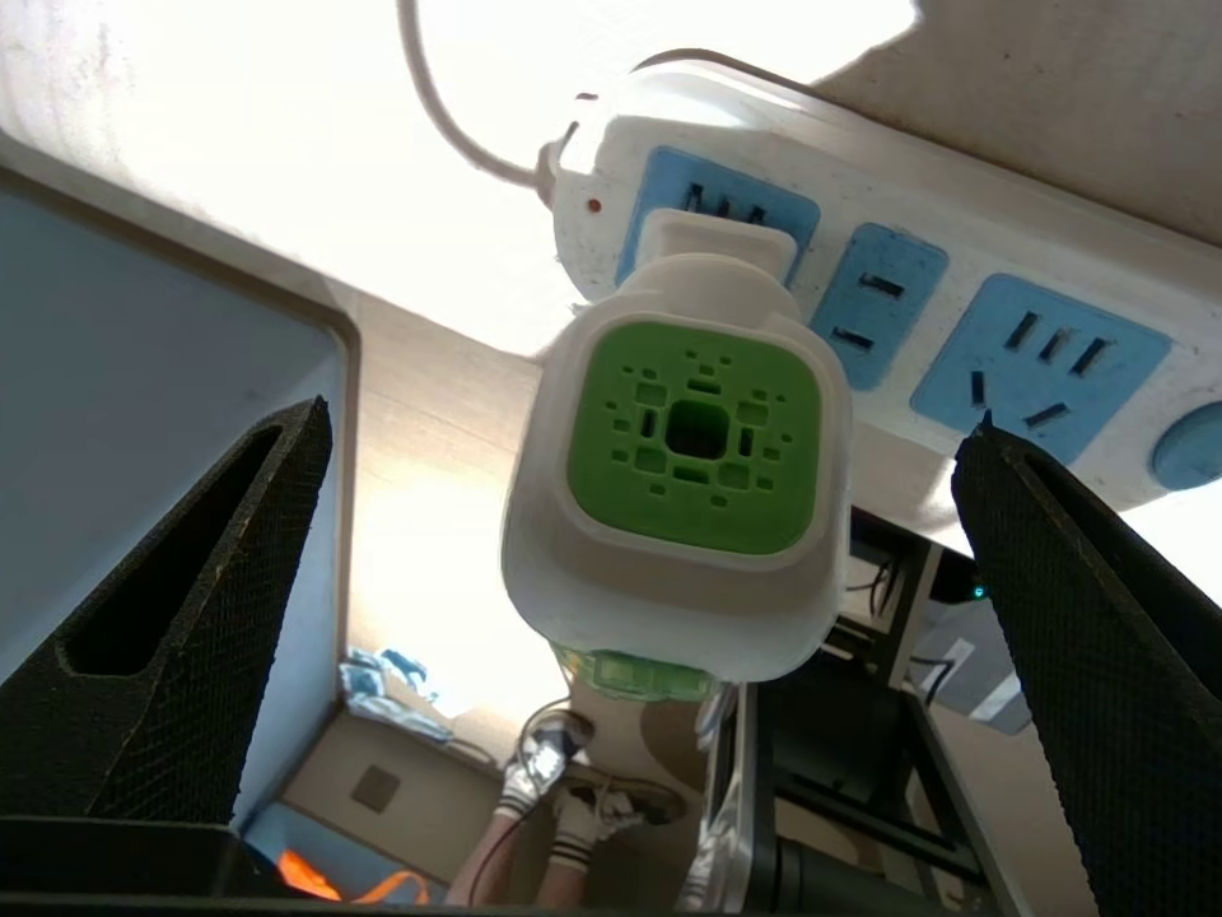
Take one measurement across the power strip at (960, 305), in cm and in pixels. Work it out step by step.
Actual span ≈ 5.5 cm
Edge pixels: (911, 440), (1010, 172)
Apparent span = √((1010 − 911)² + (440 − 172)²) = 286 px
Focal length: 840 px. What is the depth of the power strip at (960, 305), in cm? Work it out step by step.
Distance from the camera = focal length × actual span / apparent span = 840 × 5.5 / 286 = 16.2 cm
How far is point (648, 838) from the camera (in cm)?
191.4
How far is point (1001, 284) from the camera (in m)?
0.156
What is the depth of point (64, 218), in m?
1.364
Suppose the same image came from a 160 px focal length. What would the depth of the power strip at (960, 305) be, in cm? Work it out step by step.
Distance from the camera = focal length × actual span / apparent span = 160 × 5.5 / 286 = 3.1 cm
